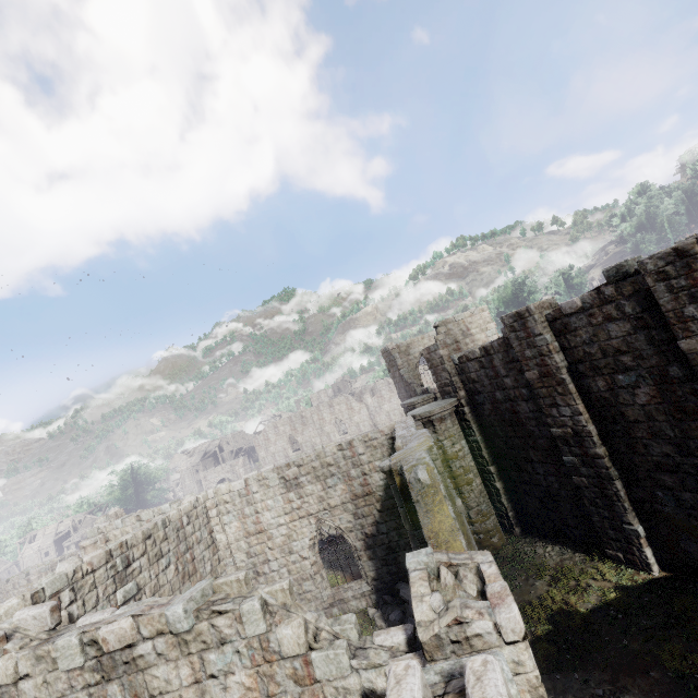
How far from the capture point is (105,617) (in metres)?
6.04

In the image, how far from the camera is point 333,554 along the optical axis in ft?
67.3

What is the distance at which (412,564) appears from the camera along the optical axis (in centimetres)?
552

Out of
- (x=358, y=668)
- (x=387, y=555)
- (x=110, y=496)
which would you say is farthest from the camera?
(x=110, y=496)

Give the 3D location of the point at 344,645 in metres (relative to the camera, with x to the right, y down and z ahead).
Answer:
(-0.07, 4.26, 5.02)

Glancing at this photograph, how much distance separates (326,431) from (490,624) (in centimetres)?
5136

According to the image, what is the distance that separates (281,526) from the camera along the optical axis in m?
14.9

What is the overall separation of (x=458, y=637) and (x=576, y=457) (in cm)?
878

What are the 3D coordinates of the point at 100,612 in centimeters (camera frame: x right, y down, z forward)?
(-439, 466, 617)

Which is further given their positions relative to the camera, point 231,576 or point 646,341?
point 646,341

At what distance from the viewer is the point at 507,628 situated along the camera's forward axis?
4312 millimetres

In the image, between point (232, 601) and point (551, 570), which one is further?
point (551, 570)

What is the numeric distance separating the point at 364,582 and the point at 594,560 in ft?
27.9

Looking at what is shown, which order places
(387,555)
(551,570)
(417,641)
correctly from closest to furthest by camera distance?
(417,641) → (551,570) → (387,555)

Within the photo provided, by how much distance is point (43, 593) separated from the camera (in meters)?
8.30

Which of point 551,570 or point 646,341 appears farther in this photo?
point 551,570

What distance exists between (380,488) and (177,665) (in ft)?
32.3

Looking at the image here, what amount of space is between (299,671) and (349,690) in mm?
760

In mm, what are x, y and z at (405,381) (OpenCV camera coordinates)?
(4041, 2315, 25109)

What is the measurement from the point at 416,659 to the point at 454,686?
2914 mm

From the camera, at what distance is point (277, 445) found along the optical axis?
56.5 meters

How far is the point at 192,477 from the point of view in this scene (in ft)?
217

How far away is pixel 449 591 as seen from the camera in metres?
4.99
